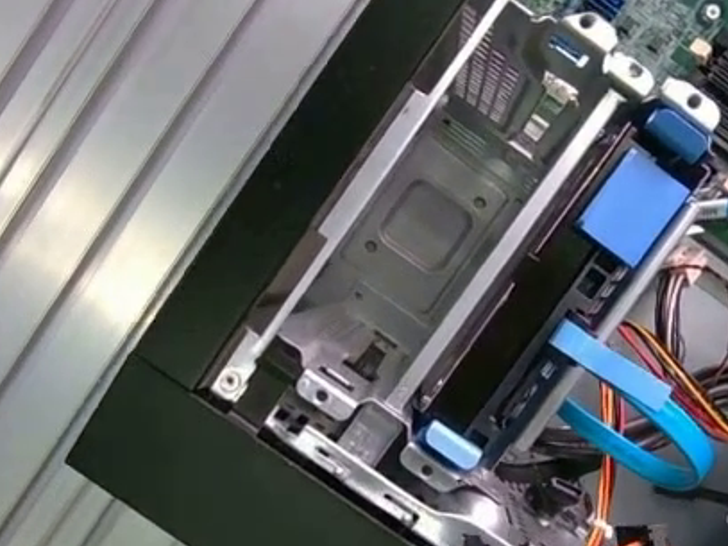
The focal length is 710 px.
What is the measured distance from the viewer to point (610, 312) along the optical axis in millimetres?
198

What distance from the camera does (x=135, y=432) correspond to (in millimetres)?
186

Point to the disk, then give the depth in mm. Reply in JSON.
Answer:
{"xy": [542, 324], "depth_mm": 195}

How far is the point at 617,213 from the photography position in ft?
0.62

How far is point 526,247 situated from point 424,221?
150 mm

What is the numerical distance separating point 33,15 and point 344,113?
0.26 metres

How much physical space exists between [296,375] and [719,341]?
0.24m

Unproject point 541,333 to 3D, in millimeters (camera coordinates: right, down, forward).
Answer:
(50, 17, 194)

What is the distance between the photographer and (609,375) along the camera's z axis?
0.18 meters

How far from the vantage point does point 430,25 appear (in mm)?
178

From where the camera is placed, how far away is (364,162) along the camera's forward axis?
0.18 metres

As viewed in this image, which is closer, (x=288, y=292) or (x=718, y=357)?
(x=288, y=292)

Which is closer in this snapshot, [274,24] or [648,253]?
[648,253]

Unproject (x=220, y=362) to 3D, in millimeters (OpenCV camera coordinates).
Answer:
(-37, 23, 187)

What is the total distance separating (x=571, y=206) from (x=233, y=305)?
0.10 m

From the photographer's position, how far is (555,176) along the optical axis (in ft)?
0.63

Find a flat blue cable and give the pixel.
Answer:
(634, 459)

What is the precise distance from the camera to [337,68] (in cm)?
18.0

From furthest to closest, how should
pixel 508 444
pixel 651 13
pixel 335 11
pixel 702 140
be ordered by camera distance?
pixel 335 11 > pixel 651 13 > pixel 508 444 > pixel 702 140
